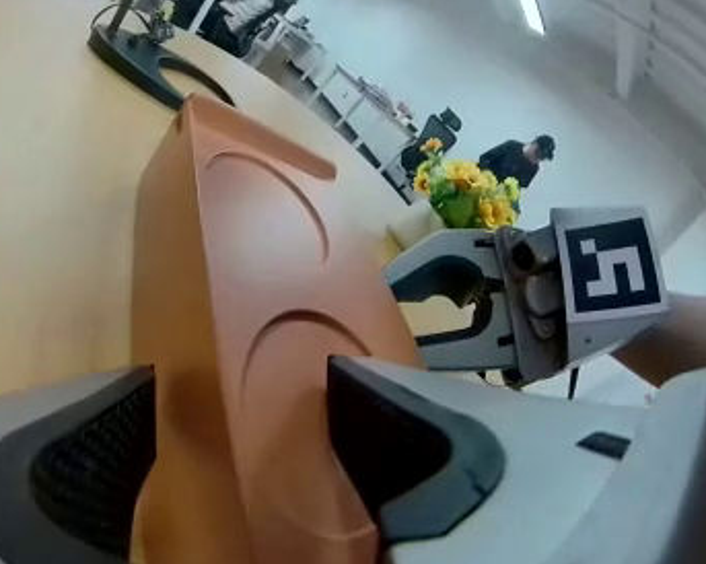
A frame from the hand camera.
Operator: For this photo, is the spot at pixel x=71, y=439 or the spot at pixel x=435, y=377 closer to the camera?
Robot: the spot at pixel x=71, y=439
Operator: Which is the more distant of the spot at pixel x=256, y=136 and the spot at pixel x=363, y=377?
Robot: the spot at pixel x=256, y=136
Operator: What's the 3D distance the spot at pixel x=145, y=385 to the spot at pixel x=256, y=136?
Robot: roughly 15.8 centimeters
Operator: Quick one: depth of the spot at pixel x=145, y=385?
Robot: roughly 9.0 centimeters
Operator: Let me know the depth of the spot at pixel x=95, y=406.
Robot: roughly 6.5 centimeters
